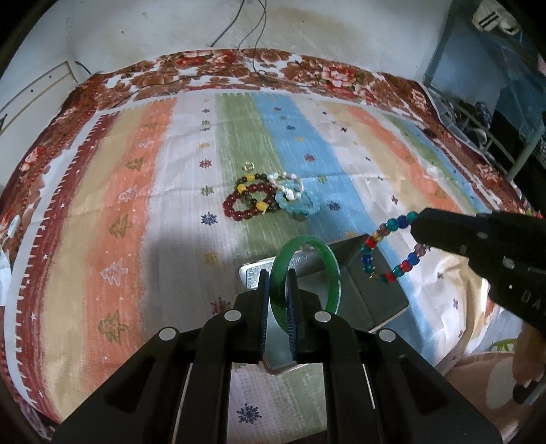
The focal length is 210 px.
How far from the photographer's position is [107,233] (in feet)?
0.73

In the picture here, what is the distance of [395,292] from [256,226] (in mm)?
185

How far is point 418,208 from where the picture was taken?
0.36 meters

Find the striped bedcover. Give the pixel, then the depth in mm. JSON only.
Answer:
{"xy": [136, 205], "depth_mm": 256}

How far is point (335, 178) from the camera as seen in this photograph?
1.170 ft

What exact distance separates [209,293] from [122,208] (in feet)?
0.62

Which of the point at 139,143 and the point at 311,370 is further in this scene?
the point at 139,143

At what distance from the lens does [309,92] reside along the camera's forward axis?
0.63 meters

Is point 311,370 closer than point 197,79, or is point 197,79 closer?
point 311,370

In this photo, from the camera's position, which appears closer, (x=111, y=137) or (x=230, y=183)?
(x=230, y=183)

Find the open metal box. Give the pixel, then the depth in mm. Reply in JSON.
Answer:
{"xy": [371, 293], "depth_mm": 210}

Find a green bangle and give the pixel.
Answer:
[304, 273]

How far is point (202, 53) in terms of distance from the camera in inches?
26.44

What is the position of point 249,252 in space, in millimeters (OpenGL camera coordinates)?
(-33, -32, -249)

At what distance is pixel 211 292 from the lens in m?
0.21

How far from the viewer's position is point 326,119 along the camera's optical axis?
20.15 inches

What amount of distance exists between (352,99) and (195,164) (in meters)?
0.69

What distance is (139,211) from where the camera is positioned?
0.25 metres

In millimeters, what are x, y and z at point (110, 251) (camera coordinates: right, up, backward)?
(-215, -34, -207)

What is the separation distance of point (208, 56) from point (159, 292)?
979mm
